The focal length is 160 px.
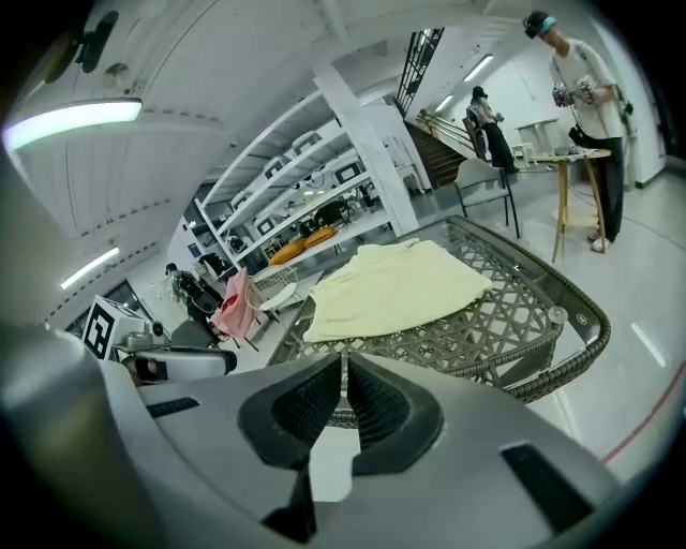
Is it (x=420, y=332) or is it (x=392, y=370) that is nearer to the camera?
(x=392, y=370)

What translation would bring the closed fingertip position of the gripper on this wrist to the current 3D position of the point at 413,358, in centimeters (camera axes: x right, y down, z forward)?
(11.3, 7.7, 11.6)

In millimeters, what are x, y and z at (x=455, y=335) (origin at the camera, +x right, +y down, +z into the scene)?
(172, 95, 215)

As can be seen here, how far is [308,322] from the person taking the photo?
462 mm

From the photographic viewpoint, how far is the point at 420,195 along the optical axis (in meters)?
3.221

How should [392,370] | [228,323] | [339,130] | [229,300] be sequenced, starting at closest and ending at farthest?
[392,370] < [339,130] < [228,323] < [229,300]

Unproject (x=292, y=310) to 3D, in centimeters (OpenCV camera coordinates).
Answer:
(-75.4, 52.6, 225.9)

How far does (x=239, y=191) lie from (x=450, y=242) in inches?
106.48

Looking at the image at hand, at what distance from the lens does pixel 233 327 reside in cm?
168.3

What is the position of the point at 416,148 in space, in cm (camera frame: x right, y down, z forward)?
(154.6, -269.1, 279.2)

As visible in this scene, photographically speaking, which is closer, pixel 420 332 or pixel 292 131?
pixel 420 332

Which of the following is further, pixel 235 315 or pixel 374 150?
pixel 235 315

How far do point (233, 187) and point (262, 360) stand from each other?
218.8cm

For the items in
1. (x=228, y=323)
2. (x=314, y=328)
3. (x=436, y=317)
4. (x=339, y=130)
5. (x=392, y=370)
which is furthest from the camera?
(x=228, y=323)

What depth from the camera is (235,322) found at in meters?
1.687

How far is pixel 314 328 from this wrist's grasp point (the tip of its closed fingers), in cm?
28.3

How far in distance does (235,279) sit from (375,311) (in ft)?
7.791

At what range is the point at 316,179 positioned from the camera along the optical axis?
191.0cm

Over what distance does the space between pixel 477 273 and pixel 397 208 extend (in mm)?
1625

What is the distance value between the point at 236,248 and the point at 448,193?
5.161 meters

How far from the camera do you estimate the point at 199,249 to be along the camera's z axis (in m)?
4.099

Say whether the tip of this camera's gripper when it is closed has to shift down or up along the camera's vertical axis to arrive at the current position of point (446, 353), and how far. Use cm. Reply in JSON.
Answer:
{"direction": "down", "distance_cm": 6.2}

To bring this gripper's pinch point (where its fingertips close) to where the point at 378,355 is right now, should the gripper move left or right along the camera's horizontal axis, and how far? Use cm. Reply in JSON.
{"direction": "right", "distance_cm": 6.7}

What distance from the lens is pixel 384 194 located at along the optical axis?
1300 millimetres

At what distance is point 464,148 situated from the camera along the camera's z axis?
9.550 ft

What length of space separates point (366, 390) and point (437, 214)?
2.318 metres

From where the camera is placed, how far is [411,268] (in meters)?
0.396
